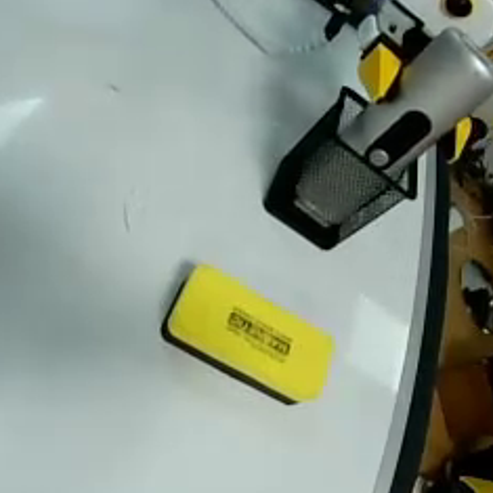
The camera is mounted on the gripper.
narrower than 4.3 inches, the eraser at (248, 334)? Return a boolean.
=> True
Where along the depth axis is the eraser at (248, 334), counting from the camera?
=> Estimated at 27.3 centimeters.
